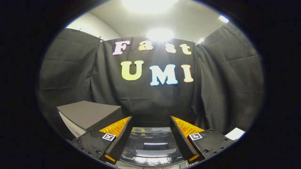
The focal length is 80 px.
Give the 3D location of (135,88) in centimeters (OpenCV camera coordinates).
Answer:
(-22.4, 1.9, 97.6)

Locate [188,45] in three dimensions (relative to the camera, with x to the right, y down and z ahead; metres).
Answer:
(0.649, -0.900, 1.099)

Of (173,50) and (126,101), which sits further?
(173,50)

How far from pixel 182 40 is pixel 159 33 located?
55.15 inches

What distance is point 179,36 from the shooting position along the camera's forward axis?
1.982 meters

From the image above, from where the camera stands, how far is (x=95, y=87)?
86.9 centimetres

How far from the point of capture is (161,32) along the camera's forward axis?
6.357 feet

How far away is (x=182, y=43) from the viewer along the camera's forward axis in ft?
3.594

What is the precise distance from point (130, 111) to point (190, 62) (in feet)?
3.954

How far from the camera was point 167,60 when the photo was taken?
100.2 centimetres

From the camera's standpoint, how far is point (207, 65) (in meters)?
0.880

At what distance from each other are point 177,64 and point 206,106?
0.758m

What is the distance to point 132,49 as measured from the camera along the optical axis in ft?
3.376

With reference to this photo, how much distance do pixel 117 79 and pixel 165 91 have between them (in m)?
0.667

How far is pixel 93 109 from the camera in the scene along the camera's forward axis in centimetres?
31.0

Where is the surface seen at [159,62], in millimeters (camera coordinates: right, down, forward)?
(88, -404, 1000)

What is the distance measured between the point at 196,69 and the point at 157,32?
2.075m

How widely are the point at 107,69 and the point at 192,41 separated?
5.515ft

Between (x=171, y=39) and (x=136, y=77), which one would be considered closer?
(x=136, y=77)

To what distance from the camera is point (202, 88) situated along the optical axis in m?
0.872
